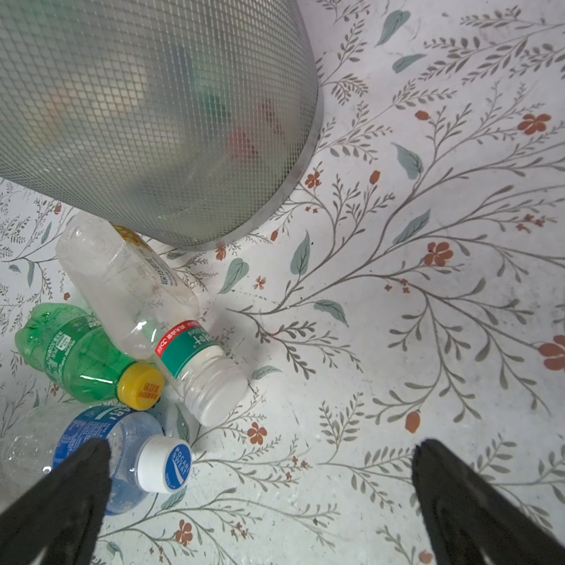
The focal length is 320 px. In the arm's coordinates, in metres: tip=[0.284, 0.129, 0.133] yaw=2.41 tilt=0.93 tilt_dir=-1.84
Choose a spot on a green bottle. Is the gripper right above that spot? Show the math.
Green bottle: pixel (64, 344)
Going straight down, the gripper lands at: (362, 425)
Offset right in the picture ≈ -0.213 m
Offset up in the picture ≈ 0.053 m
Picture right, in the arm's axes = (cos(yaw), sin(yaw)) = (cos(2.41), sin(2.41)) = (-0.744, 0.668)
Picture up, in the arm's axes = (-sin(yaw), cos(yaw)) = (-0.668, -0.744)
Move = offset right × picture right + offset up × picture up = -0.213 × (-0.744, 0.668) + 0.053 × (-0.668, -0.744) = (0.123, -0.182) m
Goal = tip + move = (0.284, 0.129) + (0.123, -0.182) = (0.407, -0.053) m
Distance to move = √(0.123² + (-0.182)²) = 0.220 m
Lined up (within 0.02 m)? 0.220 ≥ 0.02, so no
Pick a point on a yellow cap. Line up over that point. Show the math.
Yellow cap: pixel (139, 389)
Going straight down, the gripper lands at: (362, 425)
Offset right in the picture ≈ -0.148 m
Offset up in the picture ≈ 0.021 m
Picture right, in the arm's axes = (cos(yaw), sin(yaw)) = (cos(2.41), sin(2.41)) = (-0.744, 0.668)
Picture up, in the arm's axes = (-sin(yaw), cos(yaw)) = (-0.668, -0.744)
Move = offset right × picture right + offset up × picture up = -0.148 × (-0.744, 0.668) + 0.021 × (-0.668, -0.744) = (0.096, -0.114) m
Goal = tip + move = (0.284, 0.129) + (0.096, -0.114) = (0.380, 0.015) m
Distance to move = √(0.096² + (-0.114)²) = 0.149 m
Lined up before moving (within 0.02 m)? 0.149 ≥ 0.02, so no
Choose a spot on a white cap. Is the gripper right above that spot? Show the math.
White cap: pixel (165, 458)
Going straight down, the gripper lands at: (362, 425)
Offset right in the picture ≈ -0.116 m
Offset up in the picture ≈ -0.019 m
Picture right, in the arm's axes = (cos(yaw), sin(yaw)) = (cos(2.41), sin(2.41)) = (-0.744, 0.668)
Picture up, in the arm's axes = (-sin(yaw), cos(yaw)) = (-0.668, -0.744)
Move = offset right × picture right + offset up × picture up = -0.116 × (-0.744, 0.668) + (-0.019) × (-0.668, -0.744) = (0.099, -0.063) m
Goal = tip + move = (0.284, 0.129) + (0.099, -0.063) = (0.383, 0.066) m
Distance to move = √(0.099² + (-0.063)²) = 0.117 m
Lined up (within 0.02 m)? 0.117 ≥ 0.02, so no
